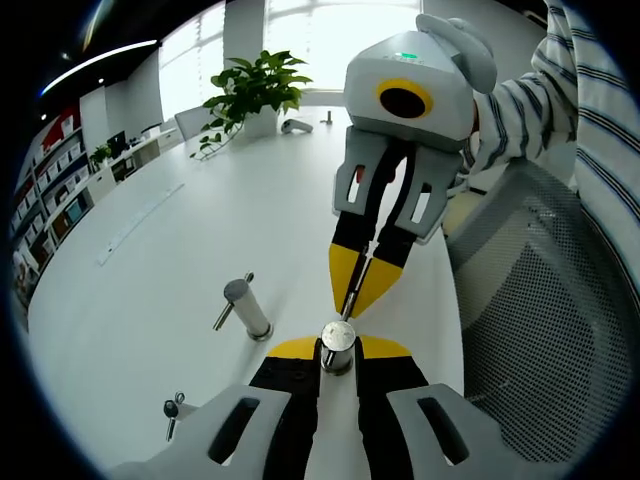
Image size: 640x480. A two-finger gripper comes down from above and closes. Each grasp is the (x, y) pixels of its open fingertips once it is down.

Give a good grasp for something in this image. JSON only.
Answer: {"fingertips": [[209, 340], [274, 280]]}

